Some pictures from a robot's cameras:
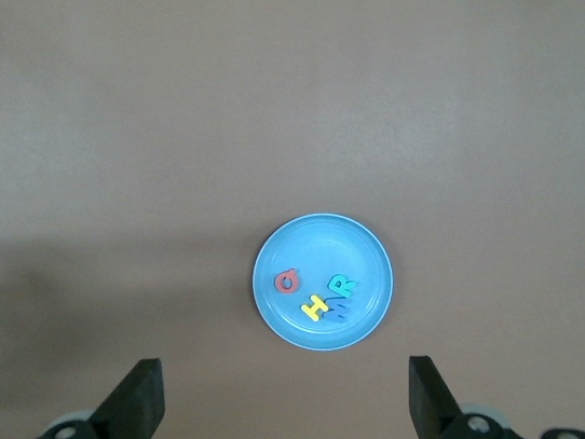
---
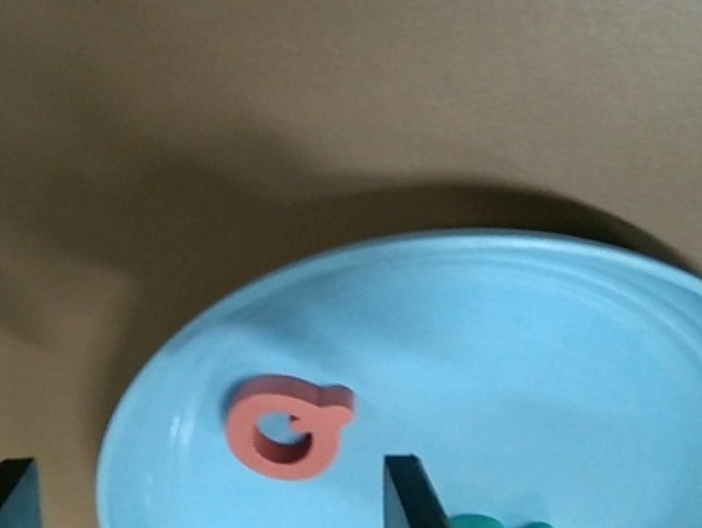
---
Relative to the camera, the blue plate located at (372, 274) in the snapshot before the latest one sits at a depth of 60.1 centimeters.
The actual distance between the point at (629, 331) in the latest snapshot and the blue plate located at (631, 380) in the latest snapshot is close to 1.7 centimeters.
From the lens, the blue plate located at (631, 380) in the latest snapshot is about 20.1 centimeters away.
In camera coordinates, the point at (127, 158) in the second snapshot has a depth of 17.2 centimeters.
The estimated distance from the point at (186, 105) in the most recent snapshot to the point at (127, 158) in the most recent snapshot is 2.1 centimeters.
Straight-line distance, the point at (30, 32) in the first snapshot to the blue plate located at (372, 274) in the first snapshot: 59.9 centimeters.
